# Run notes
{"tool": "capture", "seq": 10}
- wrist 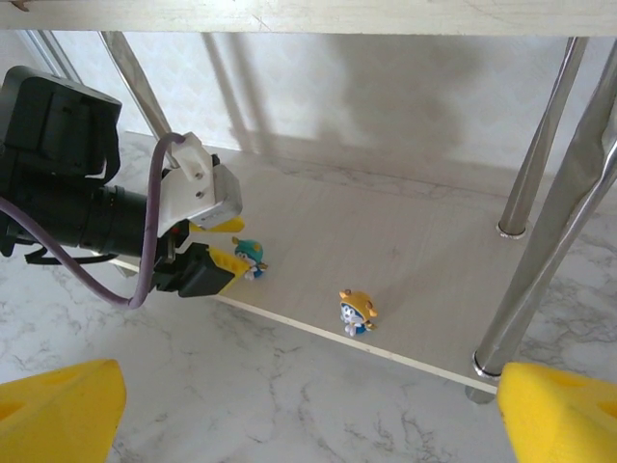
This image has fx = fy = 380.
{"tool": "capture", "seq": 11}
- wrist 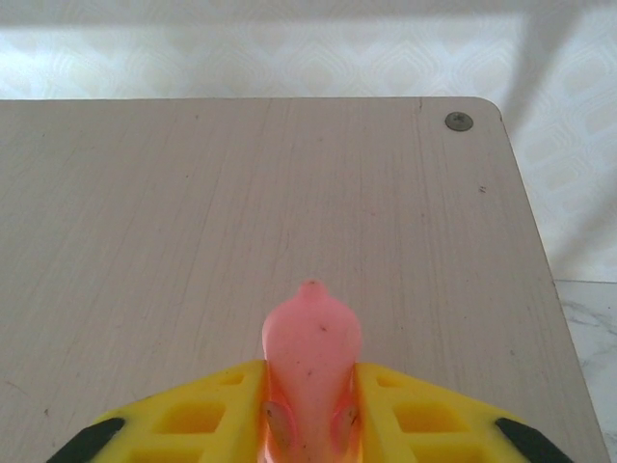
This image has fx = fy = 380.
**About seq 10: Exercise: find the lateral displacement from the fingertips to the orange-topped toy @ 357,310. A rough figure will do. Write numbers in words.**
right: four centimetres

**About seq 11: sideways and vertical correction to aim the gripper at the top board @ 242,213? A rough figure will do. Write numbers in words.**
left: three centimetres and up: two centimetres

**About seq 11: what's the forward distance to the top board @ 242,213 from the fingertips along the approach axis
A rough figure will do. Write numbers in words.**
seven centimetres

